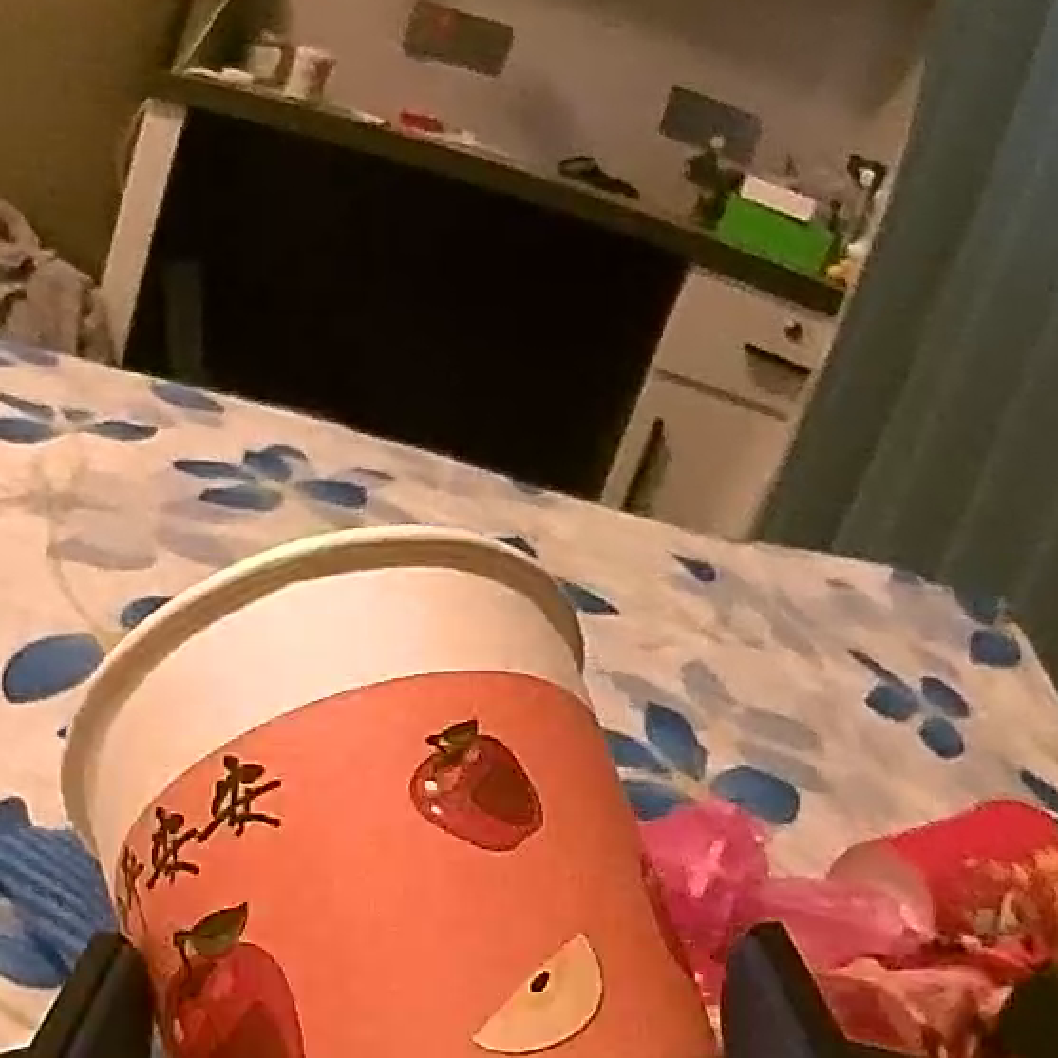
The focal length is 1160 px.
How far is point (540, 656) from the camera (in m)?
0.12
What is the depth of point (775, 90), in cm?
178.8
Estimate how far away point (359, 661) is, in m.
0.11
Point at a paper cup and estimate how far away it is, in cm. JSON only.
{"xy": [340, 783], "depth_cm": 10.4}
